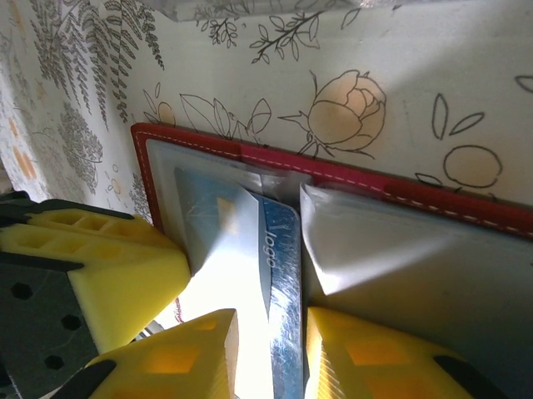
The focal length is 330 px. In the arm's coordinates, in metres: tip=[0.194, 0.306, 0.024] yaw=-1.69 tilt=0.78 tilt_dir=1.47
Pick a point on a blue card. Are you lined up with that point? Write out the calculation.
Blue card: pixel (281, 266)
Where the gripper would land if it went straight down: (293, 306)
Gap right in the image ~ -0.005 m
Gap up in the image ~ 0.013 m
Image right, in the arm's axes = (cos(yaw), sin(yaw)) = (cos(-1.69), sin(-1.69)) = (-0.119, -0.993)
Image up, in the arm's axes = (-sin(yaw), cos(yaw)) = (0.993, -0.119)
Move = gap right * image right + gap up * image up = -0.005 * (-0.119, -0.993) + 0.013 * (0.993, -0.119) = (0.014, 0.003) m
Goal = tip + move = (0.194, 0.306) + (0.014, 0.003) = (0.208, 0.309) m
Length of the move = sqrt(0.014**2 + 0.003**2) = 0.014 m
Lined up (within 0.02 m)? 0.014 < 0.02, so yes
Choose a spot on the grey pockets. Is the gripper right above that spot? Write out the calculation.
Grey pockets: pixel (400, 274)
Where the gripper would land if it went straight down: (293, 306)
Gap right in the image ~ 0.029 m
Gap up in the image ~ 0.026 m
Image right, in the arm's axes = (cos(yaw), sin(yaw)) = (cos(-1.69), sin(-1.69)) = (-0.119, -0.993)
Image up, in the arm's axes = (-sin(yaw), cos(yaw)) = (0.993, -0.119)
Move = gap right * image right + gap up * image up = 0.029 * (-0.119, -0.993) + 0.026 * (0.993, -0.119) = (0.022, -0.032) m
Goal = tip + move = (0.194, 0.306) + (0.022, -0.032) = (0.216, 0.274) m
Length of the move = sqrt(0.022**2 + (-0.032)**2) = 0.039 m
Lined up (within 0.02 m)? 0.039 >= 0.02, so no
